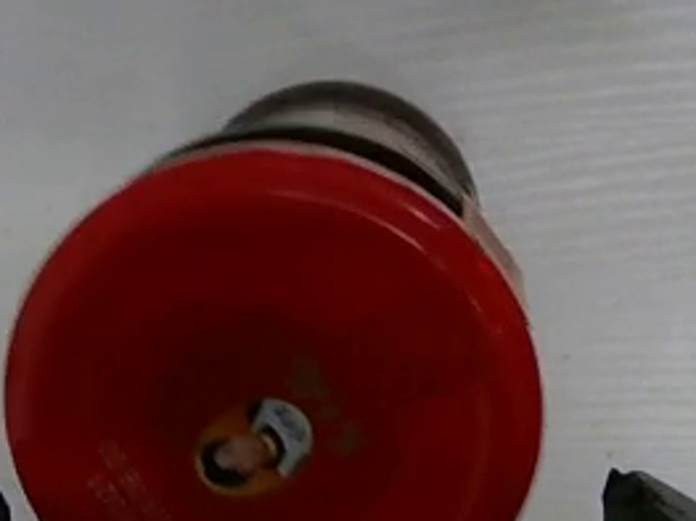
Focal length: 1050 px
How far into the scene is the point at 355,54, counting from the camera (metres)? 0.245
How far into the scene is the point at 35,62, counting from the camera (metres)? 0.248
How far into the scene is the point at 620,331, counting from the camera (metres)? 0.257
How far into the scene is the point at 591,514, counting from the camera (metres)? 0.267
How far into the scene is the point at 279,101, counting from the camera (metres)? 0.246
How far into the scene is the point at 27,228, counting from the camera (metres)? 0.257
